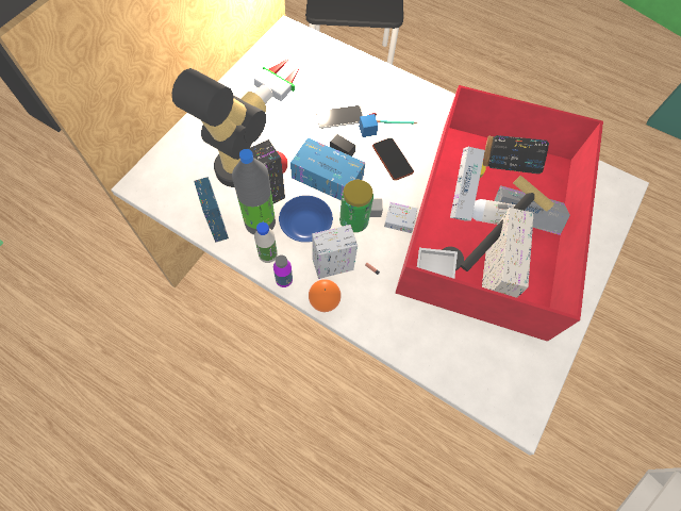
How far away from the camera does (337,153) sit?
139.6 cm

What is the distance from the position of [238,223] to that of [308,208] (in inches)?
7.93

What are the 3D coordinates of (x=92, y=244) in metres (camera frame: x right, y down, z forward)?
(-1.122, -0.050, 2.146)

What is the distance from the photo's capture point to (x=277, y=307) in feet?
6.759

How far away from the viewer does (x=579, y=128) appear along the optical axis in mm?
1404

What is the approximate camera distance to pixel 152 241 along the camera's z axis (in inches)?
68.36

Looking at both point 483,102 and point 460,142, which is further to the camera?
point 460,142

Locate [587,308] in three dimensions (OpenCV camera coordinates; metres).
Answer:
(0.645, 0.138, 1.310)

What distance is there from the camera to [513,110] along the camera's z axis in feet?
4.647

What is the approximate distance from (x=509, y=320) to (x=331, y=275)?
1.515ft

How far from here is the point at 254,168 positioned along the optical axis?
1.125 metres

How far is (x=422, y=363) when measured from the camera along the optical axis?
122.5 centimetres

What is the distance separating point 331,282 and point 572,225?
66.1 centimetres

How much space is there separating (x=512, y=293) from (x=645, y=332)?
1.268 metres

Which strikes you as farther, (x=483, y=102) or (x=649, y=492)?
(x=649, y=492)

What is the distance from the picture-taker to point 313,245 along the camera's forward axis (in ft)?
4.042

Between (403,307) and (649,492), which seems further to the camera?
(649,492)
